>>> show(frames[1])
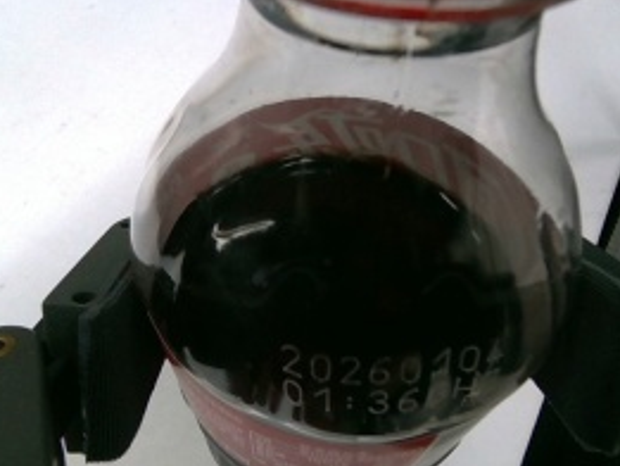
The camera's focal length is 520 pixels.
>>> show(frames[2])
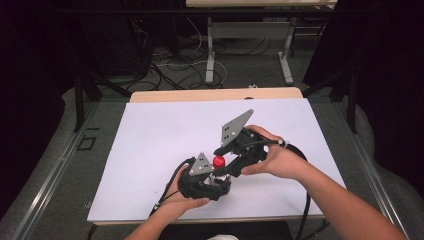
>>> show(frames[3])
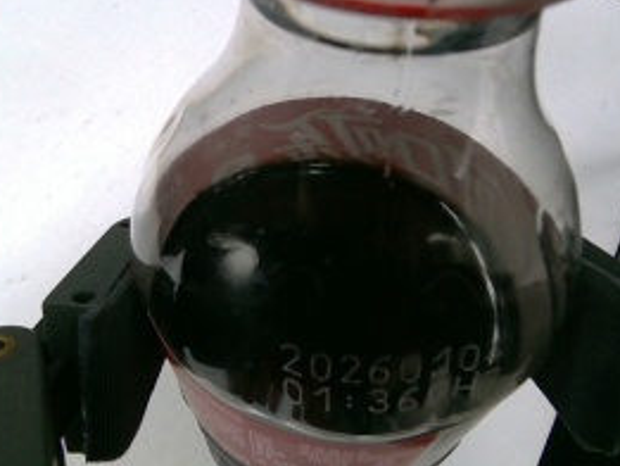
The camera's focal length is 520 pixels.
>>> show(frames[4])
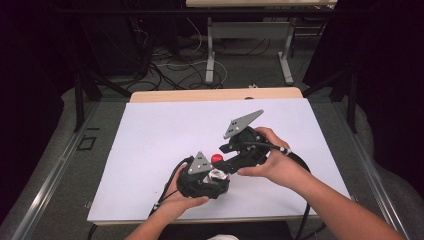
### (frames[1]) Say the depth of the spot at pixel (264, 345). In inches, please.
2.6 inches

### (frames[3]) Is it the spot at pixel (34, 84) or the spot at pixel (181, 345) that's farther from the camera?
the spot at pixel (34, 84)

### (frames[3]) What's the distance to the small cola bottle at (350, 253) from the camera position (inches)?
2.5 inches

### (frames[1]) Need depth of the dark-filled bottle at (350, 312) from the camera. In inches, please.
2.5 inches

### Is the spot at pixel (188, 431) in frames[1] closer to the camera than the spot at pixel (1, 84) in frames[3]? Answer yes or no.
yes

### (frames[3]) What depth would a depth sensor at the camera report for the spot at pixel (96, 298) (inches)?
2.9 inches

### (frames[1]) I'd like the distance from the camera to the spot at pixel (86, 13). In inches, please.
13.5 inches

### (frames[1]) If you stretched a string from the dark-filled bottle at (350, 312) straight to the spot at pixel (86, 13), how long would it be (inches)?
14.0 inches

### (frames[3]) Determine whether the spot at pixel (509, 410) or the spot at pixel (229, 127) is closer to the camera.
the spot at pixel (229, 127)

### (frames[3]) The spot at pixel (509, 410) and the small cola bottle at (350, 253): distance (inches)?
6.7 inches

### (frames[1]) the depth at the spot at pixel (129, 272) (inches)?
3.2 inches

